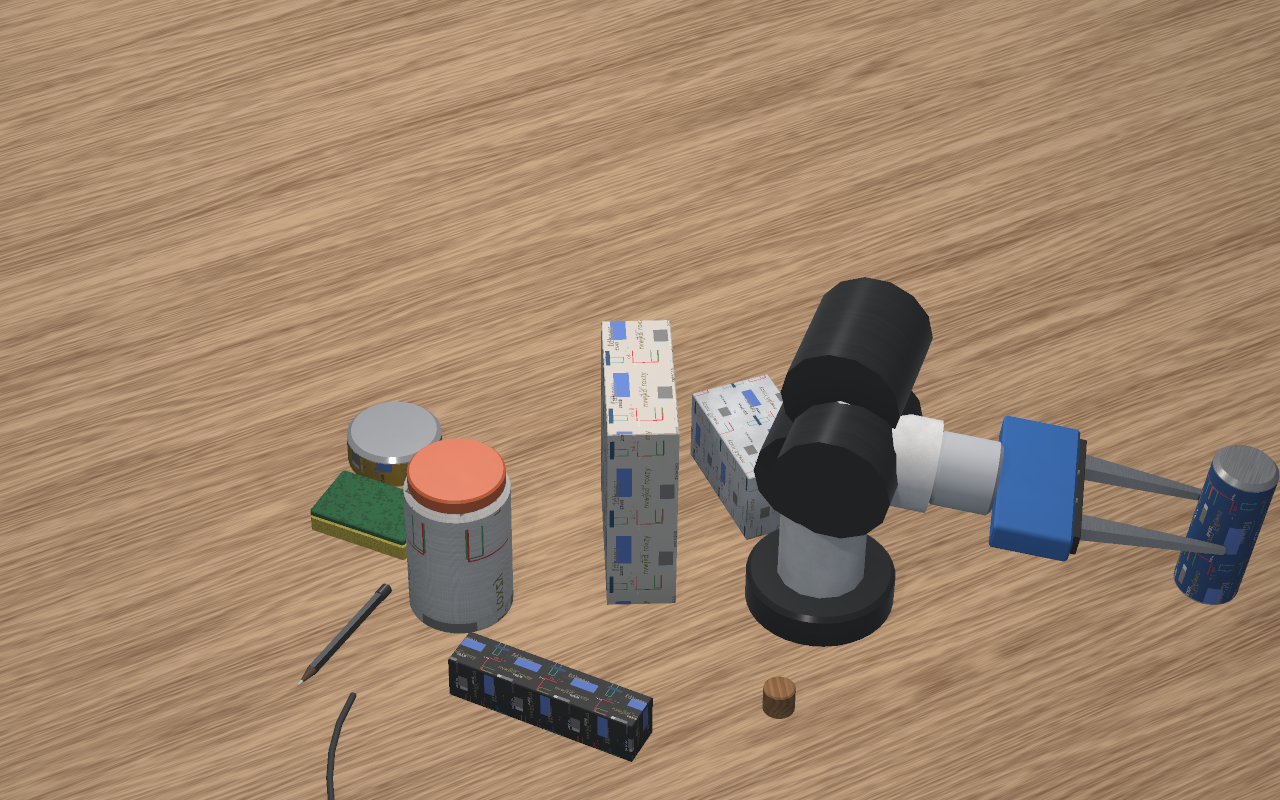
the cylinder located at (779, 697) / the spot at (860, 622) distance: 0.1 meters
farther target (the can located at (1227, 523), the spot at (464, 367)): The spot at (464, 367)
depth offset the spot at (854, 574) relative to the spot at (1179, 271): -0.4 meters
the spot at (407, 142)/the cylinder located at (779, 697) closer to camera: The cylinder located at (779, 697)
